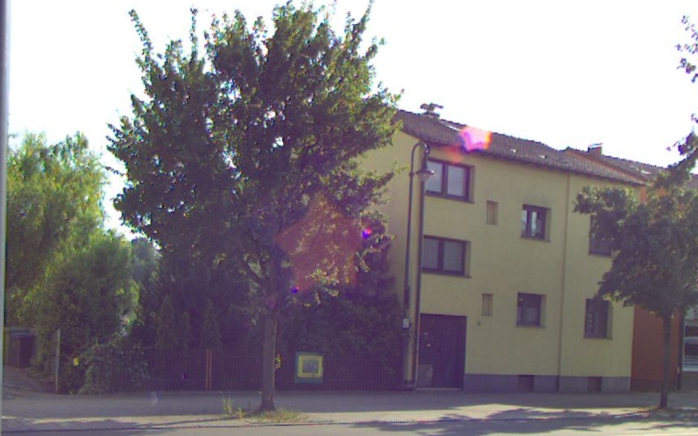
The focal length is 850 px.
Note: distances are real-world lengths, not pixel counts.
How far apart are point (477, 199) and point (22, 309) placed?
49.5ft

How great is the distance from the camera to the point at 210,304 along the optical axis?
26.7 meters

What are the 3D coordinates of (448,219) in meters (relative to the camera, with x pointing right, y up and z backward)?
(2.88, -0.10, -26.62)

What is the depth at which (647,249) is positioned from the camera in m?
24.7

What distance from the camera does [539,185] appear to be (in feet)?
96.6

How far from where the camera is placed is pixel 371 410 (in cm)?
1812

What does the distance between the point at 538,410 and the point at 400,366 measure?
5358mm

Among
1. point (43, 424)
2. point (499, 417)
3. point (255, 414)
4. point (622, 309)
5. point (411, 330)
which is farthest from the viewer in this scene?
point (622, 309)

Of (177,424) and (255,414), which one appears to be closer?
(177,424)

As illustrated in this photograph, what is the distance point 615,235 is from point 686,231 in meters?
1.81

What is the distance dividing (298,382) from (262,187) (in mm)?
7726

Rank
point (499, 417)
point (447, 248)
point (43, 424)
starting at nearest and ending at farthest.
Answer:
point (43, 424) → point (499, 417) → point (447, 248)

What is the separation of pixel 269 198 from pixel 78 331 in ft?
22.1

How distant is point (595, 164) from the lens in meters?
31.9

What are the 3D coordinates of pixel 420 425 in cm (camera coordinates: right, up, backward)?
(131, -363, -1567)

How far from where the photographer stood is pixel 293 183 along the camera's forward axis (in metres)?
17.4

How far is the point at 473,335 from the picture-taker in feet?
89.1

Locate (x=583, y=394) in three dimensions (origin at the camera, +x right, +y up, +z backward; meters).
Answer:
(6.79, -5.01, -25.90)

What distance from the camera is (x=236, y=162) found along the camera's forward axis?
16.3m

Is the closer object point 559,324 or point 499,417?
point 499,417

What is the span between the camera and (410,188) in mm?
25745

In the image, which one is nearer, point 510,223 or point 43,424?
point 43,424

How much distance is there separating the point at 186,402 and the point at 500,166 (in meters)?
14.5
